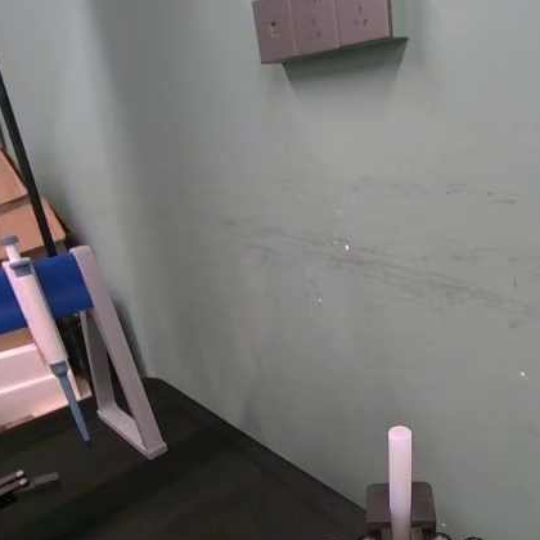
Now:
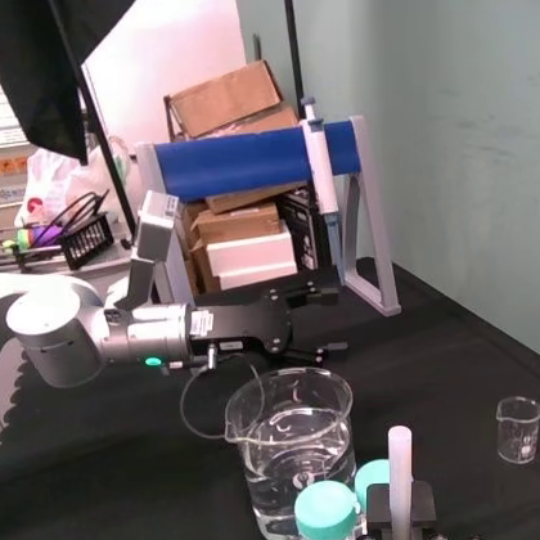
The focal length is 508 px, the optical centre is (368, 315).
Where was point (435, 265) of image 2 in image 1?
[224, 359]
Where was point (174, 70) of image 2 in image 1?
out of view
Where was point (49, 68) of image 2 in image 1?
out of view
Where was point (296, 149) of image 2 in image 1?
[3, 296]
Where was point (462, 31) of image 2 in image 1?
[210, 133]
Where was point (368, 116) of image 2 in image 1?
[132, 209]
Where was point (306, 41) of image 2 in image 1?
[53, 128]
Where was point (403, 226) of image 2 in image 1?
[186, 321]
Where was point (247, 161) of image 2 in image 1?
out of view
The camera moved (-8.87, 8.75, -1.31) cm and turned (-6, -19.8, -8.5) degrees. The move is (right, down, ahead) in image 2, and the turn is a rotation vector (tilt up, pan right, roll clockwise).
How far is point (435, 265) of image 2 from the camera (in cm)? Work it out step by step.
Match in image 1: (224, 359)
Lens distortion: small
Without the rotation = (224, 359) rotated by (6, 19.8, 8.5) degrees = (402, 297)
Shift in x = 402 − 435 = -33 px
Pixels from centre = 402 − 368 = 34 px
Depth = (focal length × move right − pixels from centre × move ahead) / shift = (508 × (-8.87) − 34 × (-1.31)) / (-33) = (-4505.96 − (-44.54)) / (-33) = -4461.42 / (-33) = 135.2 cm
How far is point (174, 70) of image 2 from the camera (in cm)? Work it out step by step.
Match in image 1: out of view, so can't triangulate
Depth by eye ≈ 248.0 cm
